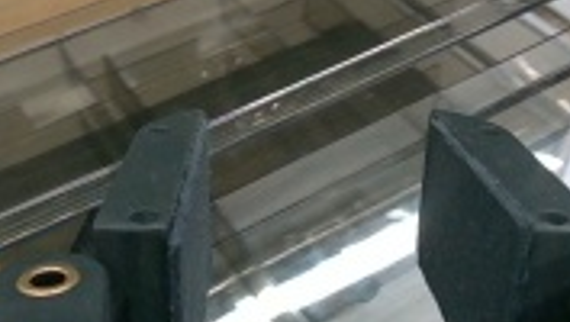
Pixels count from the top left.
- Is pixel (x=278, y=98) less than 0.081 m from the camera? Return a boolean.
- false
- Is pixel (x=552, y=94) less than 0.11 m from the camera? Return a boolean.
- false
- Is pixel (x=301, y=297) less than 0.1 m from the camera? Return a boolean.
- false
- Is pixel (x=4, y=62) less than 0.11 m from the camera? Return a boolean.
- false
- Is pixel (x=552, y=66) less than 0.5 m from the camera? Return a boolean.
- true
